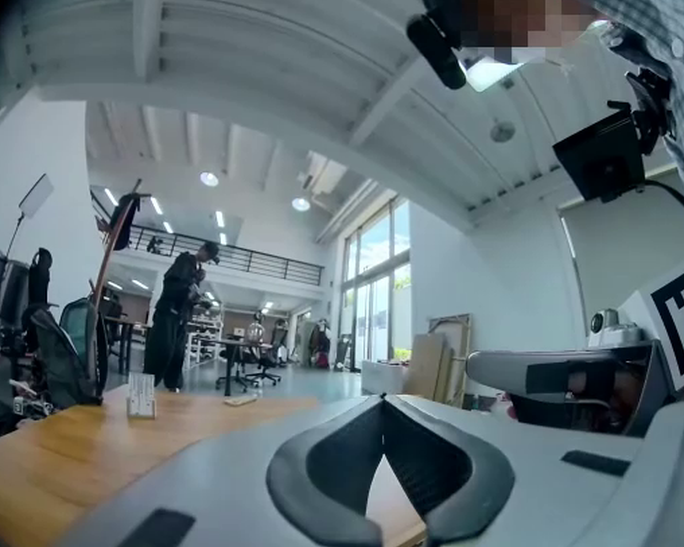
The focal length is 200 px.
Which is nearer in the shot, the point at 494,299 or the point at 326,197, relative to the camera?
the point at 494,299

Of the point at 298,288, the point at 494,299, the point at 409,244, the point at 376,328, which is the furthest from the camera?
the point at 298,288

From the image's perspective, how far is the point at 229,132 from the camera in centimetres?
396.8

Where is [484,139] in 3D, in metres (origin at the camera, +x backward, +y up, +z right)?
(-1.520, 1.360, 1.307)

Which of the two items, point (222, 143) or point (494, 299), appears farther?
point (222, 143)

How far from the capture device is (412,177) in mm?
2013

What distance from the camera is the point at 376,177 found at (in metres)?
1.950

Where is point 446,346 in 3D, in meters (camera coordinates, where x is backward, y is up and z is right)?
(-2.335, -0.962, 1.353)

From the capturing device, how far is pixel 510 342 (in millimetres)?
1663

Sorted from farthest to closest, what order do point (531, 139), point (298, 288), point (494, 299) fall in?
point (298, 288), point (494, 299), point (531, 139)

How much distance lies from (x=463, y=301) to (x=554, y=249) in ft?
4.137

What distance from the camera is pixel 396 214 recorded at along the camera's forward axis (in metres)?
4.493

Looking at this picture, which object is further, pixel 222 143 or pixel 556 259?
pixel 222 143

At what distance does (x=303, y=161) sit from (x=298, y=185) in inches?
34.49

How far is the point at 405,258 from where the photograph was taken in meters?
3.842

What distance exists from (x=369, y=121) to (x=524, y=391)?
6.214ft

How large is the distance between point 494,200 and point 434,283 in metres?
1.473

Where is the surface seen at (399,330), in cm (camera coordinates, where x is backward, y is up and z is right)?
(-361.8, -107.7, 106.1)

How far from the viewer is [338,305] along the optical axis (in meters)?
5.618

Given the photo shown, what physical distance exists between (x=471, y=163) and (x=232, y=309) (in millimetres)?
6341

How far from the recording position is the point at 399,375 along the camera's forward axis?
98.82 inches

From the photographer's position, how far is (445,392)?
81.05 inches

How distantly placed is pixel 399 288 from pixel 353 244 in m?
2.509
